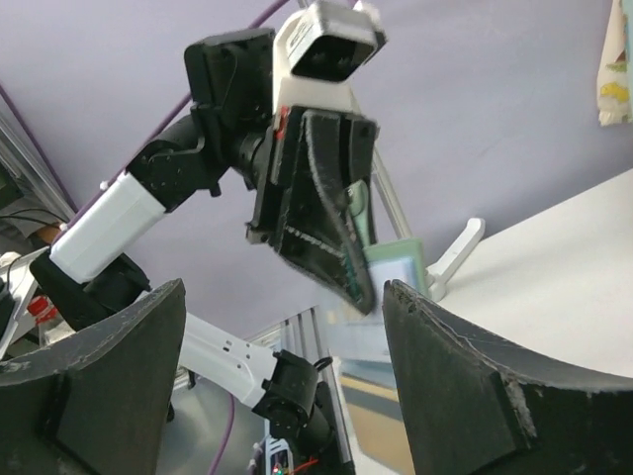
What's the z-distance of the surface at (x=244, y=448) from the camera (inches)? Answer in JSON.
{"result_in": 25.9}
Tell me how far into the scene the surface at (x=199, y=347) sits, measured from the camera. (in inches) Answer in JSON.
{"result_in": 20.3}
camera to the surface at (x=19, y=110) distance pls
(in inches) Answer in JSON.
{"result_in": 26.1}
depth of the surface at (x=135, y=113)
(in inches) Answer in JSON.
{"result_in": 26.9}
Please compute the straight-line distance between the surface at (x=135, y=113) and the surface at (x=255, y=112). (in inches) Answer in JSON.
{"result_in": 17.6}
